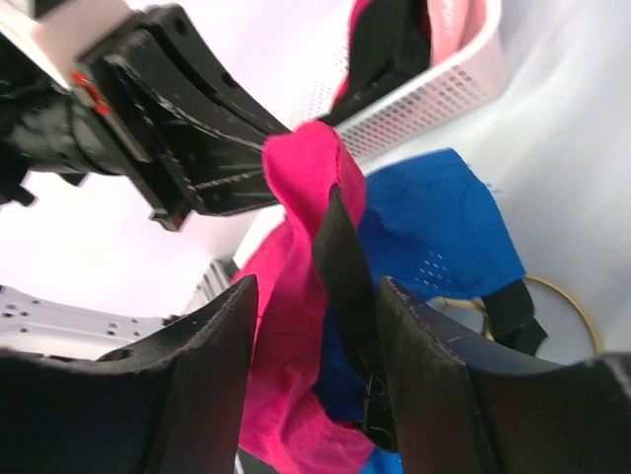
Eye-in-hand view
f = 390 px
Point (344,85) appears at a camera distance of 58.4 centimetres.
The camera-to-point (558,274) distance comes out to 32.2 centimetres.
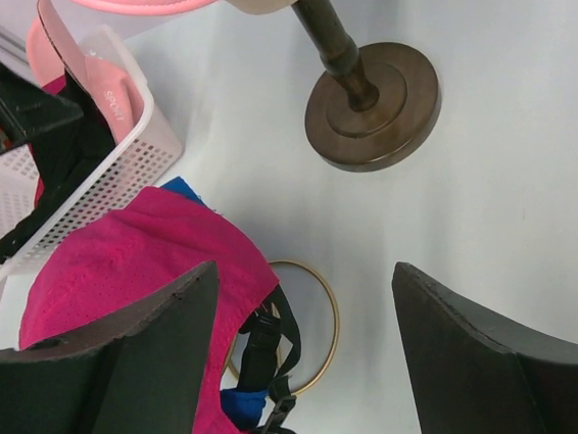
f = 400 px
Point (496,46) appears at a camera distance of 40.1 centimetres.
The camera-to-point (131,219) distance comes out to 25.0 centimetres.
